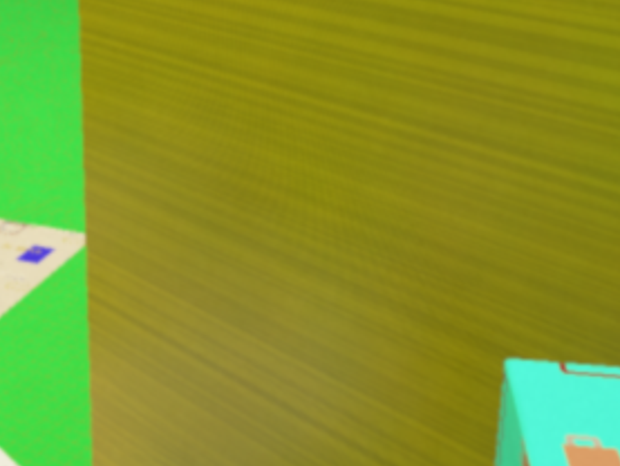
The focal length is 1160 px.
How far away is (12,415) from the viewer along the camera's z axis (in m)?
0.62

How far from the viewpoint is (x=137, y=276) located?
447 millimetres

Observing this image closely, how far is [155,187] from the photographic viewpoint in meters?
0.42

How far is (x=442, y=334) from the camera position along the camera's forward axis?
13.80 inches

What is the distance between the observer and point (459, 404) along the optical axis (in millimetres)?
353
